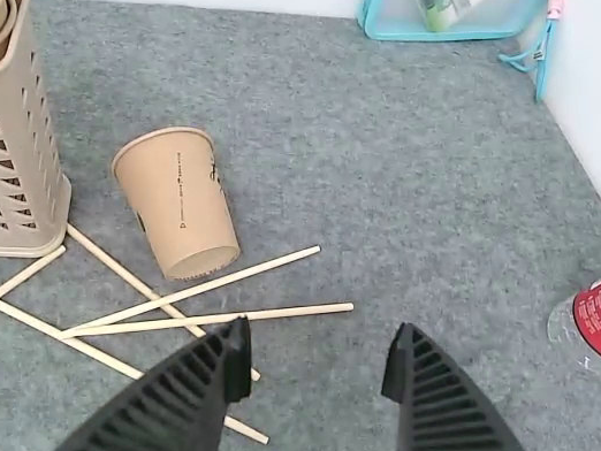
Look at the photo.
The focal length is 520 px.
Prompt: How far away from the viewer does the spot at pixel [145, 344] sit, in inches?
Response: 12.9

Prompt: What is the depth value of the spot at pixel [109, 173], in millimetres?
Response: 386

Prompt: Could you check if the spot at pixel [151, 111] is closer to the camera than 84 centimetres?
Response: Yep.

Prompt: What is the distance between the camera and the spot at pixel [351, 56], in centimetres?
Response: 51.5

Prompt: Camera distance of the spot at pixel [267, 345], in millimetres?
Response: 348

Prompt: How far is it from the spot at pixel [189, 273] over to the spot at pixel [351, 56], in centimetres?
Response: 28.5

